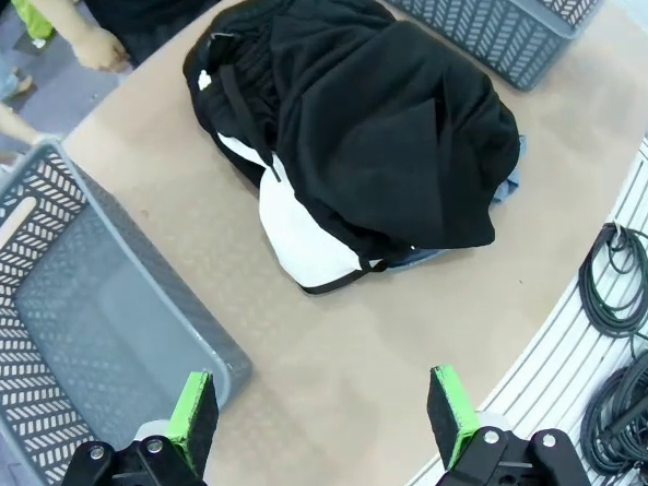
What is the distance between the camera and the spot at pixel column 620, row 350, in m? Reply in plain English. The spot at pixel column 620, row 350 appears at a camera distance of 0.496m.
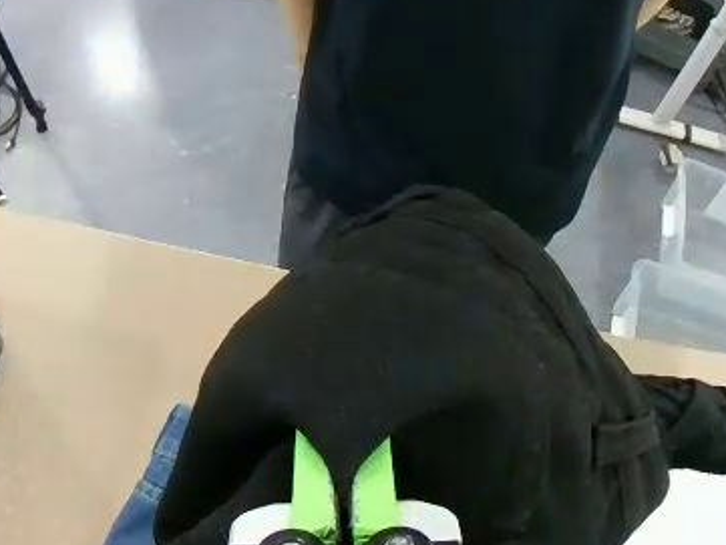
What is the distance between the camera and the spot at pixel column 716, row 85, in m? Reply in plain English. The spot at pixel column 716, row 85 appears at a camera distance of 2.167m.
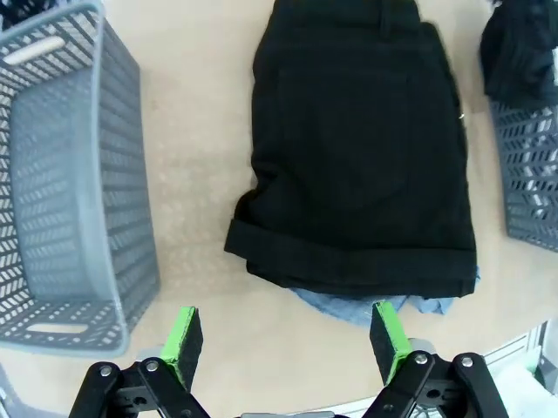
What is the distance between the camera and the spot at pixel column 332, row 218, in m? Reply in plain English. The spot at pixel column 332, row 218 appears at a camera distance of 0.281m.
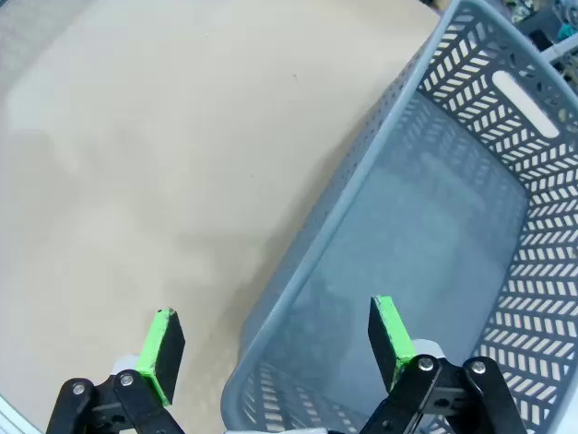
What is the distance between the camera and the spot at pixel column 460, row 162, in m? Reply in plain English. The spot at pixel column 460, row 162 appears at a camera distance of 0.292m.
